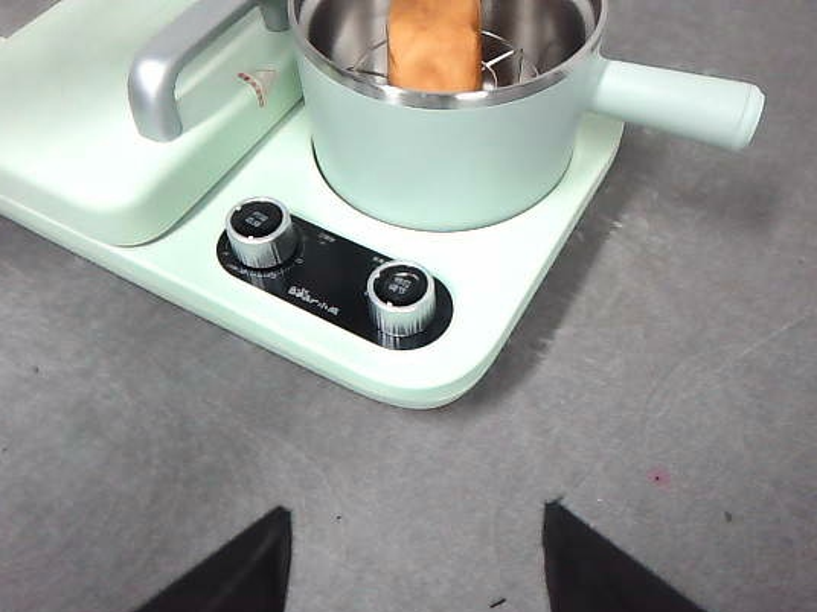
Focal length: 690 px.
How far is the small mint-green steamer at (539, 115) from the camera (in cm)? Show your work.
Actual span ≈ 21.9 cm
Endpoints: (310, 115), (759, 115)
Span in the image = 759 − 310 = 449 px
Depth = focal length × actual span ÷ span in the image = 690 × 21.9 ÷ 449 = 33.7 cm
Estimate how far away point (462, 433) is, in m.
0.372
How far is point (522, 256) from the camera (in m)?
0.366
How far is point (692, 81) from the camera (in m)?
0.336
